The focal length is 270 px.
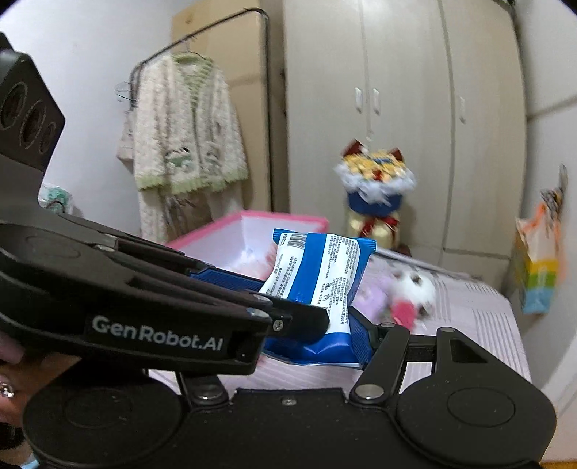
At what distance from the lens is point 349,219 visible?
1.013 metres

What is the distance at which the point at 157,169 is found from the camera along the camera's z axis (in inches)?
38.27

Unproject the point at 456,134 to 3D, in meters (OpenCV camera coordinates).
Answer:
(0.666, -0.412, 0.888)

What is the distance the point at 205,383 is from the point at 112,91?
1.792 m

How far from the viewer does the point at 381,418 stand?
0.045m

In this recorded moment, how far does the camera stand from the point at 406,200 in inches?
41.59

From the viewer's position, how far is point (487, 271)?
989 millimetres

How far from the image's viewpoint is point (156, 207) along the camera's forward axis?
42.22 inches

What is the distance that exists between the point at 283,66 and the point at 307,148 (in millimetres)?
570

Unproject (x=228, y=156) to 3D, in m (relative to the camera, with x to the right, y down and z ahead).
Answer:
(-0.288, -0.377, 1.253)

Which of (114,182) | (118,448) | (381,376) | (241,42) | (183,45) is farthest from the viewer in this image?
(114,182)

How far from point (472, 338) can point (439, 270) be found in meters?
0.279

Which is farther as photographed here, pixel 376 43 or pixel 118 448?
pixel 376 43

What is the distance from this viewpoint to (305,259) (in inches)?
6.58

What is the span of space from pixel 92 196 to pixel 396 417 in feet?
5.599

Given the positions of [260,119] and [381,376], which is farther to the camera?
[260,119]

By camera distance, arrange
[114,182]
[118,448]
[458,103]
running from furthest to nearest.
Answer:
[114,182], [458,103], [118,448]

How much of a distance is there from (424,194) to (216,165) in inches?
36.87

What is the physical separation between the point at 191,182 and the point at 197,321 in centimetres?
113.6

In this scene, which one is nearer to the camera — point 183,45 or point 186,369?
point 186,369

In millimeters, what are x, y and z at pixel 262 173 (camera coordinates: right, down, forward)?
(-134, -316, 1386)

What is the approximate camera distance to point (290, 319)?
0.363 ft

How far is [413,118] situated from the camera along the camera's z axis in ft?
3.081
